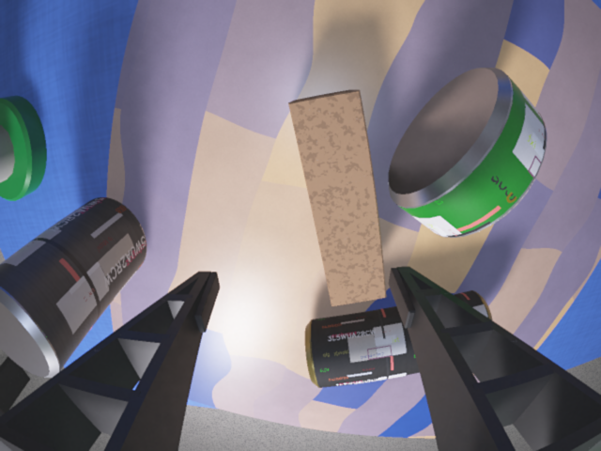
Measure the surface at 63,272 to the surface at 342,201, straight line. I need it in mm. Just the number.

151

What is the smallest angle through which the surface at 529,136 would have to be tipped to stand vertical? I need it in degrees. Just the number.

64

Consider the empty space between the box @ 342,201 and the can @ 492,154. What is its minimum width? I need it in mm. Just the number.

8

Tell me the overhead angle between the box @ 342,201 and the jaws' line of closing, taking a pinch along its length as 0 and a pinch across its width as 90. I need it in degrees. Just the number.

79

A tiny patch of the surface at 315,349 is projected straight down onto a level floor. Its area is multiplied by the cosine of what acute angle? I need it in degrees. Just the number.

55

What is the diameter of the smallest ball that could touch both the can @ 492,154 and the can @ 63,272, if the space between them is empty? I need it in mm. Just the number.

166

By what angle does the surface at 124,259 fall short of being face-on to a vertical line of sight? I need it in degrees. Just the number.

90

